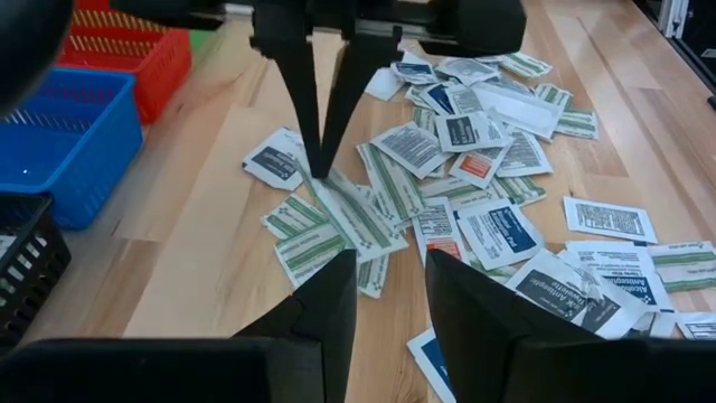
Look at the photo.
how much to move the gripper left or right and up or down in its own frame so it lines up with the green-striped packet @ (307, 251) The in-plane displacement from the gripper axis to the green-striped packet @ (307, 251) amounts to 4.6 cm left and 5.7 cm down.
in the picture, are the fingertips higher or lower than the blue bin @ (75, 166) The fingertips are lower in the picture.
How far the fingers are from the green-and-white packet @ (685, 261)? From the end effector fingertips to the green-and-white packet @ (685, 261) it is 26.2 cm.
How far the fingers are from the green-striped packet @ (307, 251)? From the end effector fingertips to the green-striped packet @ (307, 251) it is 14.2 cm.
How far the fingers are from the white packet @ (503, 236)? From the end effector fingertips to the white packet @ (503, 236) it is 17.5 cm.
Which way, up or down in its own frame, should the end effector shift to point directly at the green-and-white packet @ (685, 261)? To aim directly at the green-and-white packet @ (685, 261), the end effector must shift, in its own frame, down.
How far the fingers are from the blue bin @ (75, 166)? From the end effector fingertips to the blue bin @ (75, 166) it is 21.2 cm.
